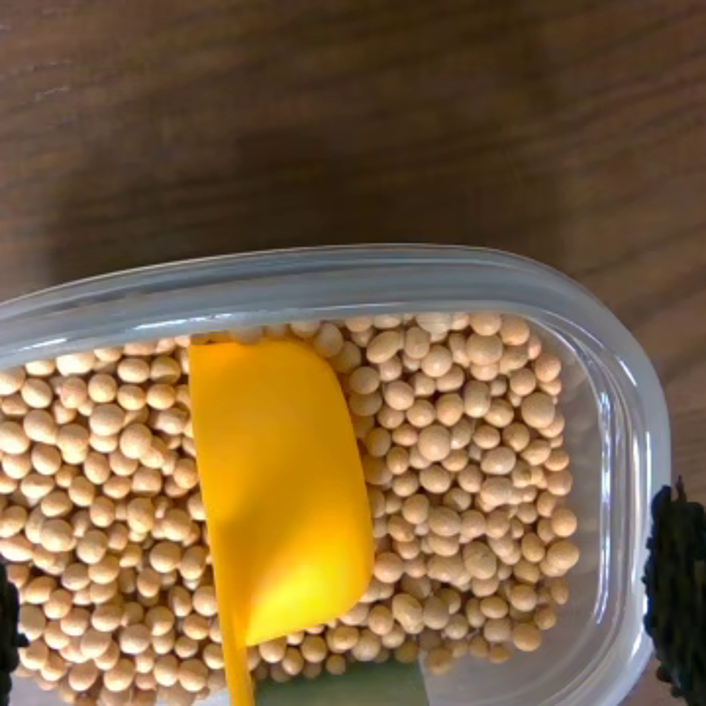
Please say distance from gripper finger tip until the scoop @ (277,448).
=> 39 millimeters, roughly.
